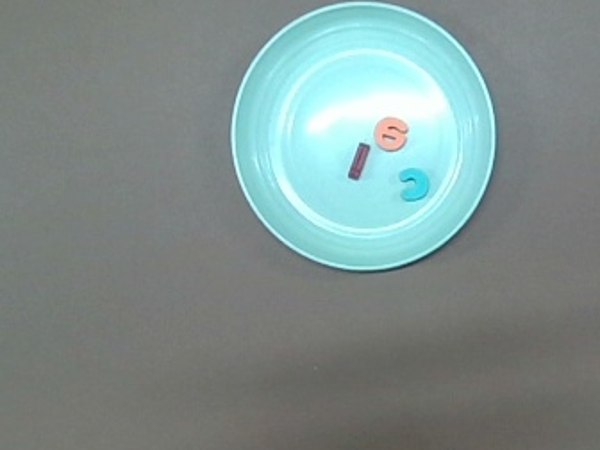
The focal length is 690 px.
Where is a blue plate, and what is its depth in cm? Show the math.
Position in the image: (350, 66)
Edge pixels: (269, 41), (457, 229)
Apparent size = √((457 − 269)² + (229 − 41)²) = 266 px
Physical size ≈ 19.7 cm
Depth = focal length × physical size ÷ apparent size = 690 × 19.7 ÷ 266 = 51.1 cm
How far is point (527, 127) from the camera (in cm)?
54.0
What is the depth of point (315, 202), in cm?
53.9
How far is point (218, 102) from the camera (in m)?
0.54
